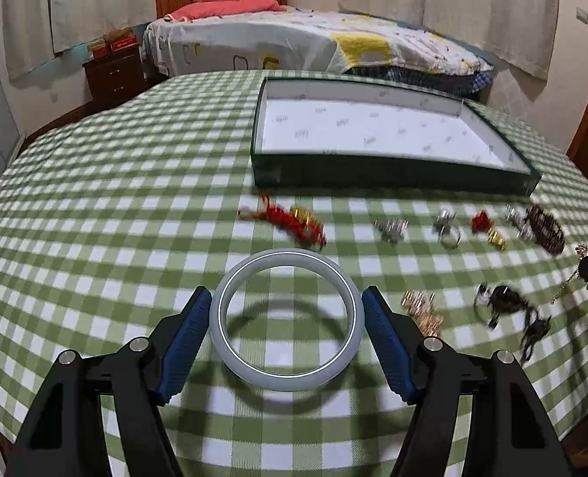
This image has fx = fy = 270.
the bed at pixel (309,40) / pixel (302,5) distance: 230 cm
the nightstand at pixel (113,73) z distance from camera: 135 cm
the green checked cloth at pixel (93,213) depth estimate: 19 cm
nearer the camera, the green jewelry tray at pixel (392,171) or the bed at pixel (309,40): The green jewelry tray
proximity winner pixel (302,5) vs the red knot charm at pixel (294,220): The red knot charm at pixel (294,220)
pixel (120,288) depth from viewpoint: 15 cm
